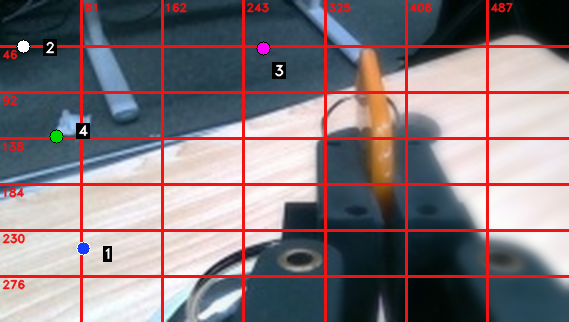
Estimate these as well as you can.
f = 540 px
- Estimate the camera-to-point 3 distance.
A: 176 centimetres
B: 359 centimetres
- A: 176 centimetres
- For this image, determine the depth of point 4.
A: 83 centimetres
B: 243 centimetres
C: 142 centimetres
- C: 142 centimetres
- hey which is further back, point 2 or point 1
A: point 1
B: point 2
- B: point 2
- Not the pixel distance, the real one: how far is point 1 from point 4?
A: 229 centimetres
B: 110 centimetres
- B: 110 centimetres
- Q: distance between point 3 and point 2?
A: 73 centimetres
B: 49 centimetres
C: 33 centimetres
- A: 73 centimetres
